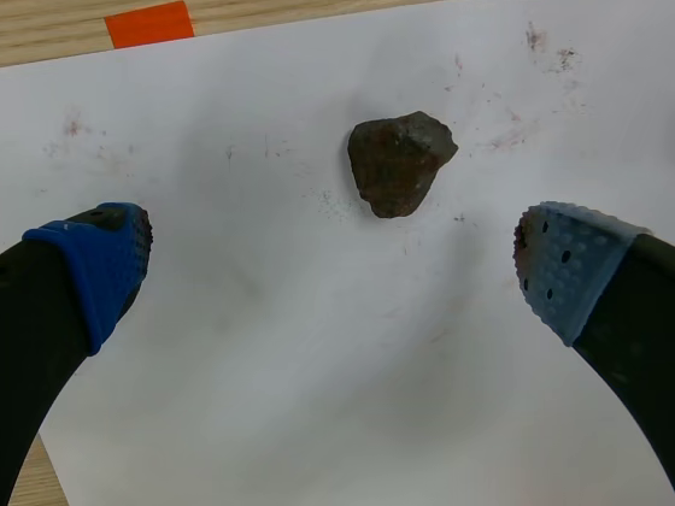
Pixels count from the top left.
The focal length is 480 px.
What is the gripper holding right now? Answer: Nothing
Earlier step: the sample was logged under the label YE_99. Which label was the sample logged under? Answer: The sample was logged under the label YE_99.
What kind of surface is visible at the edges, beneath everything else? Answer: A light wood-grain surface
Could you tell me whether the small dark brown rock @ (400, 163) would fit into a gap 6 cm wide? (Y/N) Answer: Y
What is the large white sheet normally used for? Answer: Writing or drawing on
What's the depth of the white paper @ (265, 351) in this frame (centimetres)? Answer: 15.3 cm
